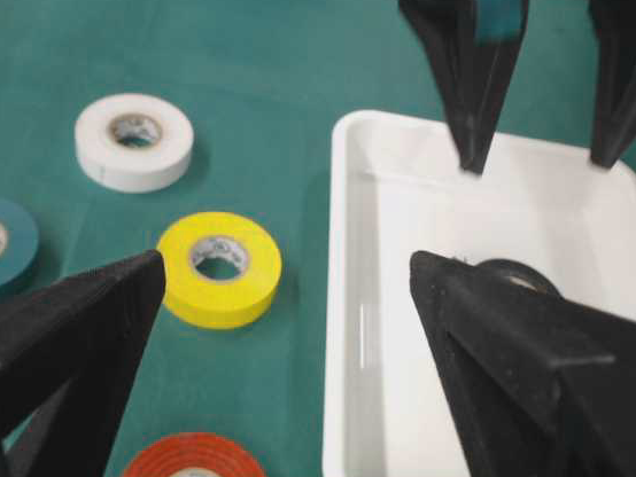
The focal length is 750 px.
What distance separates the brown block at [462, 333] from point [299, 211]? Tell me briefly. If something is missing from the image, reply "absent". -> absent
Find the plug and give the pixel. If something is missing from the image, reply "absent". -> absent
Where in the image can you see the case? If something is missing from the image, reply "absent". -> [400, 334]
depth from camera for point [279, 255]
Tell me briefly. -> Estimated at 44.7 cm.
